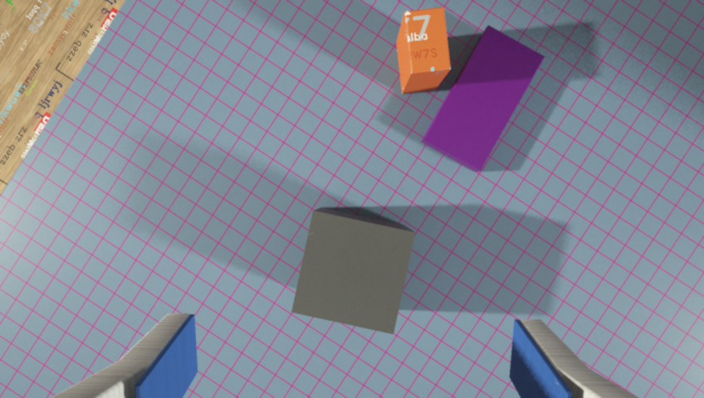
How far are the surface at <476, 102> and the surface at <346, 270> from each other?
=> 5.3 in
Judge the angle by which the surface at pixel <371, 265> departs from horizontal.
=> 0°
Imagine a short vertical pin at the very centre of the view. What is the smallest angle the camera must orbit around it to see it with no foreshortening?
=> 89°
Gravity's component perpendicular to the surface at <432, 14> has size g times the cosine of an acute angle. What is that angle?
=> 0°
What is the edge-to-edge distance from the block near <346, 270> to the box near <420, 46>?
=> 3.4 in
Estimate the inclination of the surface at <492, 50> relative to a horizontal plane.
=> 0°
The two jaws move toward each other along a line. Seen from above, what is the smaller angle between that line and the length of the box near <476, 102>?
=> 62°
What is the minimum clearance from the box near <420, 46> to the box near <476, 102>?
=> 0.3 in
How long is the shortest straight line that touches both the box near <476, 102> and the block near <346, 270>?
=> 2.1 in
